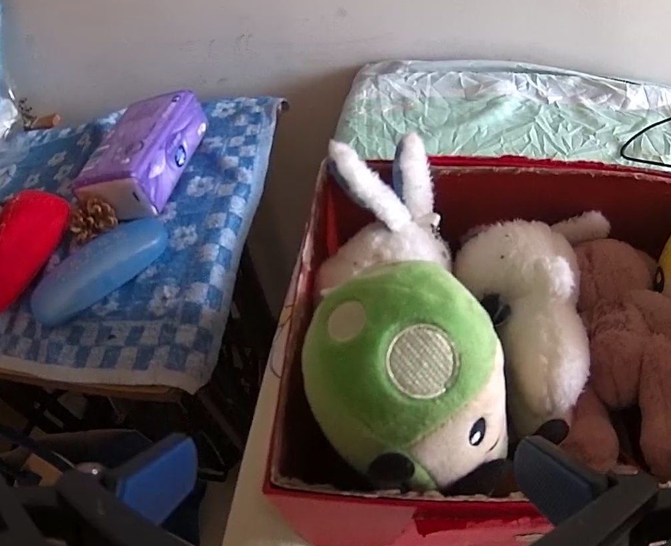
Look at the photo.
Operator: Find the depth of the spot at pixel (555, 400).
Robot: 18.4 centimetres
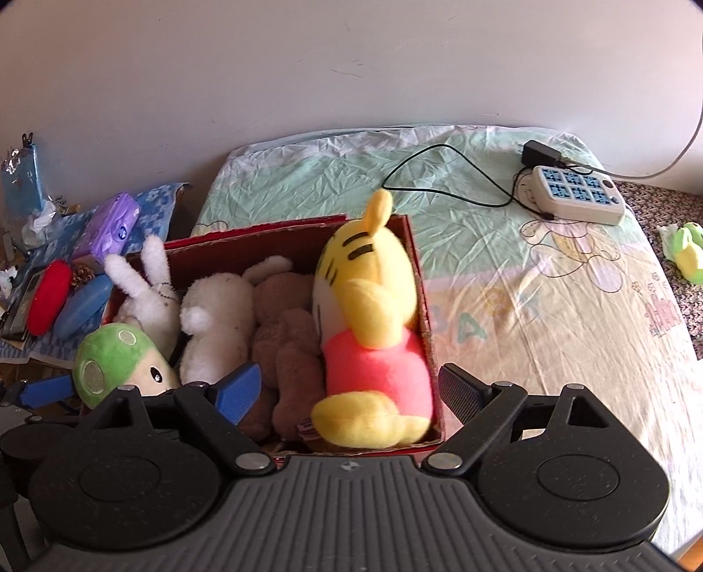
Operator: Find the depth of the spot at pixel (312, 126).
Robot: 57.3 centimetres
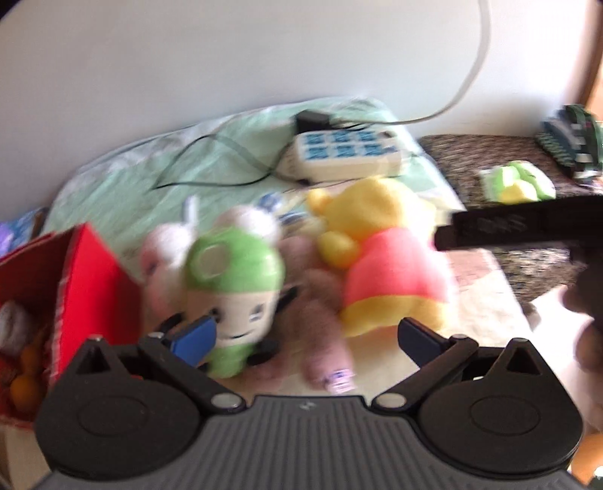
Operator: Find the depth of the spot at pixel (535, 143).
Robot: 69.7 centimetres
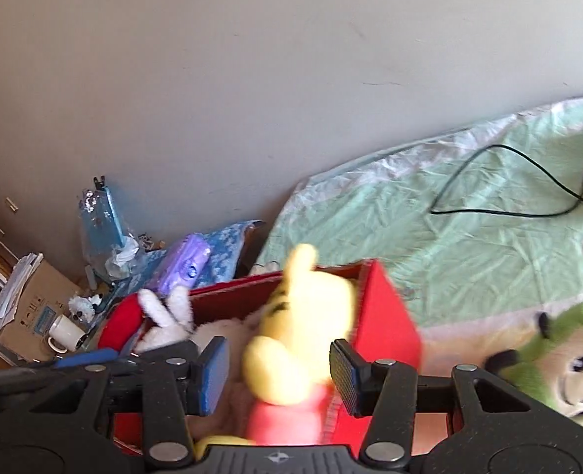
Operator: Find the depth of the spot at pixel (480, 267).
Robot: 35.0 centimetres
